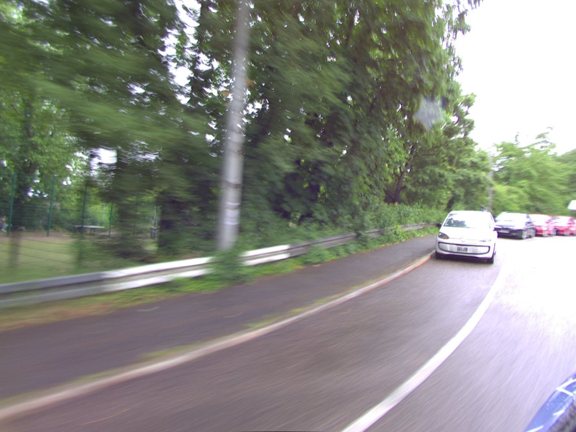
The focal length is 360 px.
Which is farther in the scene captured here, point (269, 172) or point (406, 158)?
point (406, 158)

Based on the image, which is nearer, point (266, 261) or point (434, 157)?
point (266, 261)

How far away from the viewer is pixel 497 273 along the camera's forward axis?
8.78m

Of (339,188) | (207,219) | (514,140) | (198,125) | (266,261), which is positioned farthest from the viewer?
(514,140)

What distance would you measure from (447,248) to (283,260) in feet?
18.5

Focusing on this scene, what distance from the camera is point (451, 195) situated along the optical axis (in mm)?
24912

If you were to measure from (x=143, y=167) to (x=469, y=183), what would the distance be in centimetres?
2477

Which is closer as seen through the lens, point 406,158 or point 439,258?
point 439,258

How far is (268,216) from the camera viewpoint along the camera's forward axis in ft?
36.9

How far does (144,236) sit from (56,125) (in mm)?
2719

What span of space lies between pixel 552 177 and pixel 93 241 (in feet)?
123

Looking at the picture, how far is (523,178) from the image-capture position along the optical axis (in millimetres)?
32341

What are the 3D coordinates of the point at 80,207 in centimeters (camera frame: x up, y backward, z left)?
(20, -842, 495)

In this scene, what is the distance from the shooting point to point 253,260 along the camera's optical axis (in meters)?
7.31

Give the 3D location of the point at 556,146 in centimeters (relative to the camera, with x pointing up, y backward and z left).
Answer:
(607, -3271, -2420)

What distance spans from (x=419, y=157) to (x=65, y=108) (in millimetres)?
20756

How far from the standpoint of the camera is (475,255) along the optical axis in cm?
1054

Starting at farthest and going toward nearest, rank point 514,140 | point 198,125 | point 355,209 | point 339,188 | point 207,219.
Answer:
point 514,140 > point 355,209 > point 339,188 > point 207,219 > point 198,125

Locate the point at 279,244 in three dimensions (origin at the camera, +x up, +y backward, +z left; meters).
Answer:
(-0.66, -8.61, 0.21)

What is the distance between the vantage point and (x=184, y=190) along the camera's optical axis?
27.9 feet

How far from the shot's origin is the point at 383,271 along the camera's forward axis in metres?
8.38

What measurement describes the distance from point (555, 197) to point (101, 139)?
41097 millimetres

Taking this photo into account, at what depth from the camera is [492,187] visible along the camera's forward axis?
29.3 m
